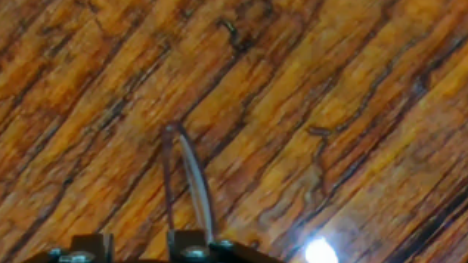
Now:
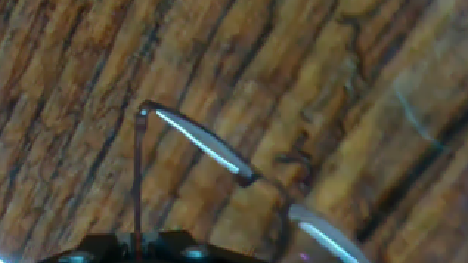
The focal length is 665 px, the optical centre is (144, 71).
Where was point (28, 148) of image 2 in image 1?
out of view
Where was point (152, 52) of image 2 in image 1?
[113, 127]
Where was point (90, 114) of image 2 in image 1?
[25, 186]
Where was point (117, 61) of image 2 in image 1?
[70, 130]
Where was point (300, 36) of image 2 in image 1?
[269, 138]
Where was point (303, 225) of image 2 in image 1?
out of view
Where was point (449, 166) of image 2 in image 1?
out of view
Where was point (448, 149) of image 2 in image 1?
out of view
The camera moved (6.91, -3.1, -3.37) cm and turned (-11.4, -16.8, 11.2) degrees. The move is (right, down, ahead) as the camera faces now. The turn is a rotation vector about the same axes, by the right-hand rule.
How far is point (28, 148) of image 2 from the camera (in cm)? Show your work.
Same point in image 1: out of view, so can't triangulate
Depth by eye ~ 36.3 cm
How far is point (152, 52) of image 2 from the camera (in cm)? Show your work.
Same point in image 1: (113, 127)
Lens distortion: small
Corrected for the turn = (113, 127) rotated by (11.4, 16.8, -11.2) degrees = (310, -21)
Disparity in x = 310 - 152 = 158 px
Pixels from centre = 310 - 144 = 166 px
Depth = (focal length * move right - pixels from centre * move ahead) / disparity = (665 * 6.91 - 166 * (-3.37)) / 158 = (4595.15 - (-559.42)) / 158 = 5154.57 / 158 = 32.6 cm
